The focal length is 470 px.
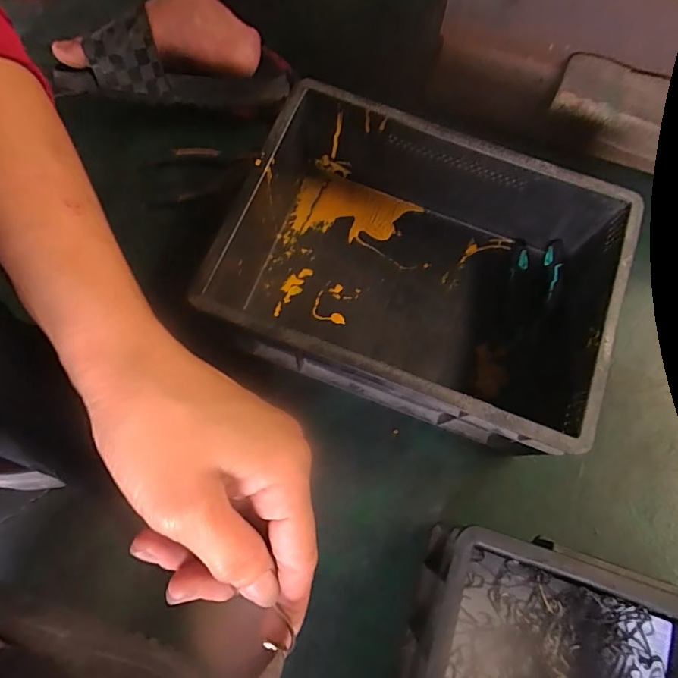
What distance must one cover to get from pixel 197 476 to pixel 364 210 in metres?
0.432

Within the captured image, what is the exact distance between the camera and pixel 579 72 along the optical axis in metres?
0.558

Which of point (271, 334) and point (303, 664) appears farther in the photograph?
point (303, 664)

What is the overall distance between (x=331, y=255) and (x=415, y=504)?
0.274 metres

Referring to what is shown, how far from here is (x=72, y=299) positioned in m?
0.163

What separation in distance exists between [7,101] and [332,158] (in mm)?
371

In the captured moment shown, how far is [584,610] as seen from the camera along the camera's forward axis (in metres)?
0.426

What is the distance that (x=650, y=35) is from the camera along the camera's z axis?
0.527 metres

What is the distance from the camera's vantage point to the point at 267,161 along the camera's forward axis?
41.4 cm

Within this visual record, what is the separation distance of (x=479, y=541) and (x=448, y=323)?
9.29 inches

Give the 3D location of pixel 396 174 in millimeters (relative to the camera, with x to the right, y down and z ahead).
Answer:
(62, -178, 507)

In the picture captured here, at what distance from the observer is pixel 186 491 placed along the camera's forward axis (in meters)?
0.152

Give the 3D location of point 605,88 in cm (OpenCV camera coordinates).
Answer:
(31.4, -29.5, 55.2)

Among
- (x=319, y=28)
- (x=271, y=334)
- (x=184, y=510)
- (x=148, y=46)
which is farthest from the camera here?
(x=319, y=28)

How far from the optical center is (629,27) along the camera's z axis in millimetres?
528

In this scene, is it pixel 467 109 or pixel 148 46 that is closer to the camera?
pixel 148 46

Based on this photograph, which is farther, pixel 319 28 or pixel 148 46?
pixel 319 28

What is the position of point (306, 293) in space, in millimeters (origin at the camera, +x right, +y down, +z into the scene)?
(-35, -49, 503)

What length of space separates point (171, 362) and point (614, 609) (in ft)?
1.528

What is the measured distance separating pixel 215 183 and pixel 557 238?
15.25 inches

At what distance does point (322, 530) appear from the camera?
456 mm

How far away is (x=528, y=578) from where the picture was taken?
0.433 metres

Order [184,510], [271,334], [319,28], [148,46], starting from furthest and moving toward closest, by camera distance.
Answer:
[319,28]
[148,46]
[271,334]
[184,510]
